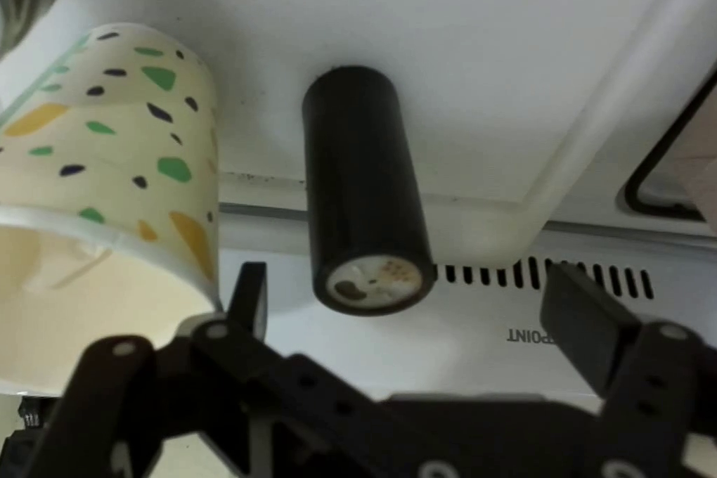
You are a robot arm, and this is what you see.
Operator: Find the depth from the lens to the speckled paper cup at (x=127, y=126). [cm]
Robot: Estimated at 15 cm.
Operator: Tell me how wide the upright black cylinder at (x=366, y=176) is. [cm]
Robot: The upright black cylinder at (x=366, y=176): about 4 cm.
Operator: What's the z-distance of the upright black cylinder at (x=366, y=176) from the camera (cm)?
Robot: That's 17 cm.
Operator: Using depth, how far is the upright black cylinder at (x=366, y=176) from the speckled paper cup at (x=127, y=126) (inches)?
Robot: About 3 in apart.
